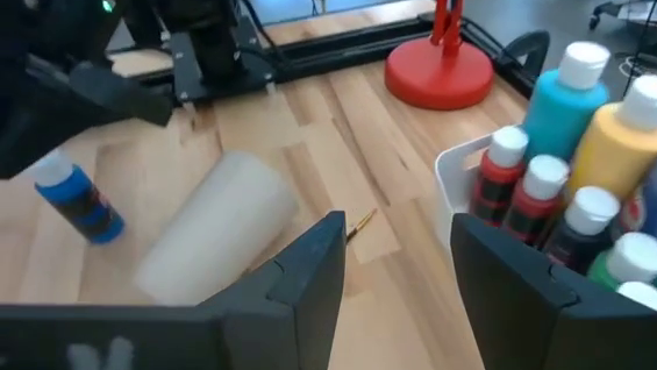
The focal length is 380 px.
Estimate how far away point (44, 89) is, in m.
0.231
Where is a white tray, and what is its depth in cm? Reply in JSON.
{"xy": [456, 177], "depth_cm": 33.3}
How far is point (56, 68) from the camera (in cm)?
23.4
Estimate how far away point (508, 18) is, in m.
2.524
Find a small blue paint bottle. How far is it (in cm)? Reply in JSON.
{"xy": [65, 187], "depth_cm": 30.1}
